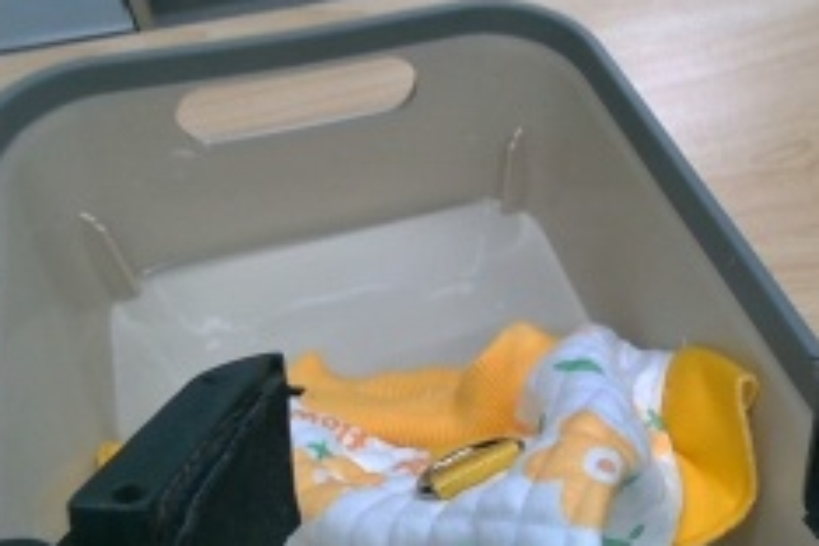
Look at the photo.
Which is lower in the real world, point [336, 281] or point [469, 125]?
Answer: It's point [336, 281].
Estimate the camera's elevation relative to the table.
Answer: It's 23.4 cm up.
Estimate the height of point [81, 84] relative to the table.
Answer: It's 8.5 cm up.
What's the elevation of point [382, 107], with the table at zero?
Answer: Its height is 5.4 cm.
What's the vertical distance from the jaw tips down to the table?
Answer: I'd estimate 13.7 cm.
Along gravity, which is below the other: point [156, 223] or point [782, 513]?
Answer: It's point [156, 223].
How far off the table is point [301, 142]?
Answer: Its height is 4.8 cm.
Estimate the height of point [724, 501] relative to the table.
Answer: Its height is 4.5 cm.
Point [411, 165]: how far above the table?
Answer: Its height is 2.9 cm.
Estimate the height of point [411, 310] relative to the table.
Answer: Its height is 0.0 cm.
